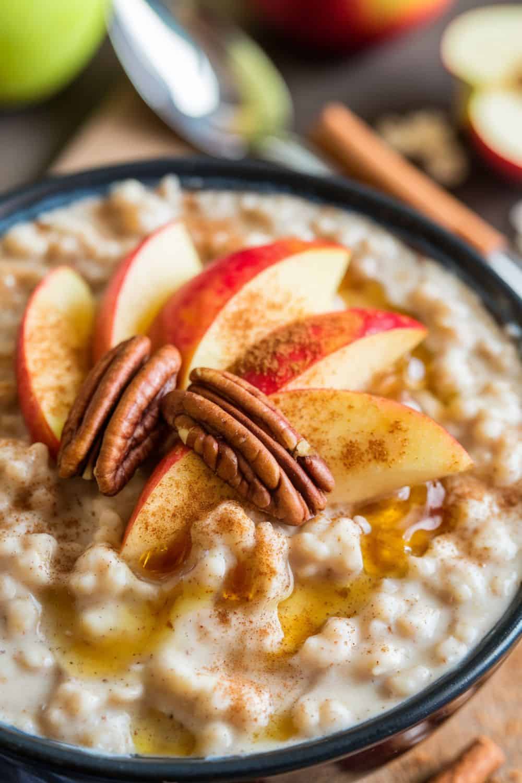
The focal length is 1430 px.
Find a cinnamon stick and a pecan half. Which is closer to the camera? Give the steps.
Cinnamon stick: at (398, 175), depth: about 38.2 cm
Pecan half: at (250, 444), depth: about 27.1 cm
Depths: 27.1 < 38.2
Answer: pecan half
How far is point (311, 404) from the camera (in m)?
0.281
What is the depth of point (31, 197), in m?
0.321
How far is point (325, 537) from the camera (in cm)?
27.1
